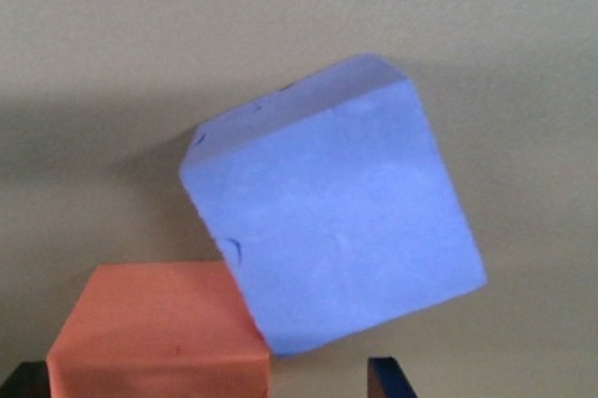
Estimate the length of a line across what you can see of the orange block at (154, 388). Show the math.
Actual size ≈ 5.8 cm
Edge pixels: (52, 391), (268, 386)
Size in pixels = √((268 - 52)² + (391 - 386)²) = 216 px
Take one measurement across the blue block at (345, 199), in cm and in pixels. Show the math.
Actual size ≈ 5.7 cm
Edge pixels: (220, 250), (441, 161)
Size in pixels = √((441 - 220)² + (250 - 161)²) = 238 px
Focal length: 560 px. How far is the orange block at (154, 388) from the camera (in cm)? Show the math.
Depth = focal length × actual size / size in pixels = 560 × 5.8 / 216 = 15.0 cm
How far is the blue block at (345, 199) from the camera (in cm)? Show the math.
Depth = focal length × actual size / size in pixels = 560 × 5.7 / 238 = 13.4 cm
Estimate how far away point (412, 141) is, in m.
0.130
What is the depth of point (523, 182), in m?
0.195
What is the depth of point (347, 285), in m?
0.141
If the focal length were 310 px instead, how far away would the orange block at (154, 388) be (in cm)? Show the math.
Depth = focal length × actual size / size in pixels = 310 × 5.8 / 216 = 8.3 cm
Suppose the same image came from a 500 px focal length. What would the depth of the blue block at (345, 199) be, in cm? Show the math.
Depth = focal length × actual size / size in pixels = 500 × 5.7 / 238 = 12.0 cm
